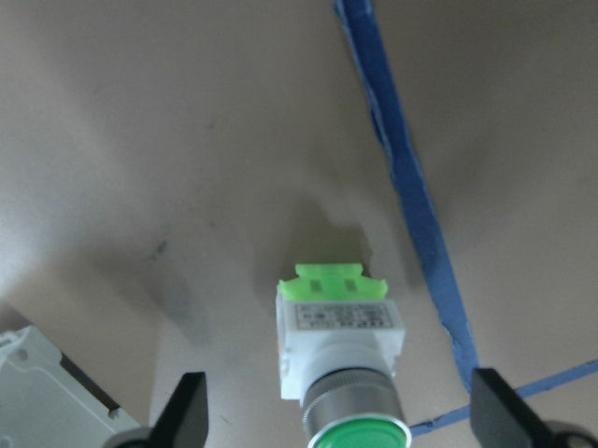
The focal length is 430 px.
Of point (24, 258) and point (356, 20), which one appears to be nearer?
point (356, 20)

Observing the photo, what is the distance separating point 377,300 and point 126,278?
0.09 meters

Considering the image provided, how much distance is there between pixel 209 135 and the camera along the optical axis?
12.7 centimetres

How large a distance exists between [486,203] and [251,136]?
84mm

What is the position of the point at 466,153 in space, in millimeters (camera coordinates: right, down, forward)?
(53, -22, 140)

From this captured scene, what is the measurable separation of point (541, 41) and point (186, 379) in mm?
148

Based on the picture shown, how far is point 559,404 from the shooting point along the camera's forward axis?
0.22m

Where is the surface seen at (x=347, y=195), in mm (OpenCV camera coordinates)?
(14, -9, 143)

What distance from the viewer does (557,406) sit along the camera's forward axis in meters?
0.22

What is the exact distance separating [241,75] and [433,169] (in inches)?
2.66

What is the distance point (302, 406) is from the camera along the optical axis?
0.12 m

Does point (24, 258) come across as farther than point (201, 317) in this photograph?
No

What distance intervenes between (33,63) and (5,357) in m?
0.09

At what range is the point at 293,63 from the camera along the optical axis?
12.0 centimetres

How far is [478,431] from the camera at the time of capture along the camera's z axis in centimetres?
13.9

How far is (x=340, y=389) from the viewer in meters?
0.11

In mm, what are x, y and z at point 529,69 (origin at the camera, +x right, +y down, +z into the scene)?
(67, -45, 128)

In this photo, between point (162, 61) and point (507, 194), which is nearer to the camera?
point (162, 61)

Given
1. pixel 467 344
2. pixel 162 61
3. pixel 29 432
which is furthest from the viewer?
pixel 467 344

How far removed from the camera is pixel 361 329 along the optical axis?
127mm

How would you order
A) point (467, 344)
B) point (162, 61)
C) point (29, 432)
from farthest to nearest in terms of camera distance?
point (467, 344) → point (29, 432) → point (162, 61)

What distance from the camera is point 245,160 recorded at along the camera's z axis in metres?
0.13

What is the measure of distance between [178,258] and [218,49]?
0.07 meters
